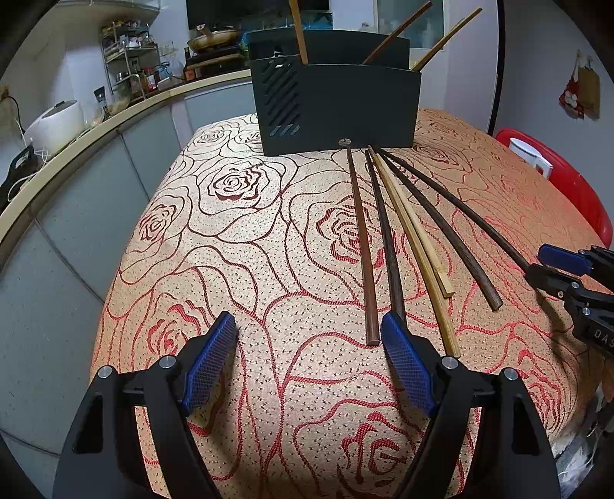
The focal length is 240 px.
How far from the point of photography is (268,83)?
0.211m

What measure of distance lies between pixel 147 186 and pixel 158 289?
79.8 centimetres

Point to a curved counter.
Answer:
(96, 127)

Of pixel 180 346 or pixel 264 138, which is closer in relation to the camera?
pixel 180 346

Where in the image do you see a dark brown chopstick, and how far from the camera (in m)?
(386, 234), 0.167 m

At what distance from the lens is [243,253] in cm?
16.6

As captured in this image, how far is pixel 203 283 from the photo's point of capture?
0.150 meters

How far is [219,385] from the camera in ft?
0.340

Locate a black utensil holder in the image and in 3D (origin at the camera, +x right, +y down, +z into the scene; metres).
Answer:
[338,104], at (0.038, -0.178, 0.238)

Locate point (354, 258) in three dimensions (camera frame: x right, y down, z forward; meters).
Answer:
(0.032, 0.002, 0.157)

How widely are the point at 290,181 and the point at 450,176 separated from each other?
18.9 centimetres

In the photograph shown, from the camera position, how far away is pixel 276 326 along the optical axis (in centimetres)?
12.7

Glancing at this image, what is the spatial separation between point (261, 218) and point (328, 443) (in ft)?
0.550

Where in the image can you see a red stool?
(557, 180)

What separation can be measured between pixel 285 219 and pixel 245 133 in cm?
27.3

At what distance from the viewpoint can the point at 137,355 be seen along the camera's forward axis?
0.112 m

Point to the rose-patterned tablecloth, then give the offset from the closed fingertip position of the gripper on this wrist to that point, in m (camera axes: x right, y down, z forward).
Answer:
(230, 238), offset (-0.059, -0.048, 0.048)

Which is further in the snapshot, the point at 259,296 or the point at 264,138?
the point at 264,138

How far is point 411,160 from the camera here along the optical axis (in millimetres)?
259

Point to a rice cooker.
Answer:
[58,123]

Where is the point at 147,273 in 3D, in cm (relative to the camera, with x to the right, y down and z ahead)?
(-12.7, 1.5, 15.9)

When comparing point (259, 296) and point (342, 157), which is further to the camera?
point (342, 157)

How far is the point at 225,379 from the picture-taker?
106mm
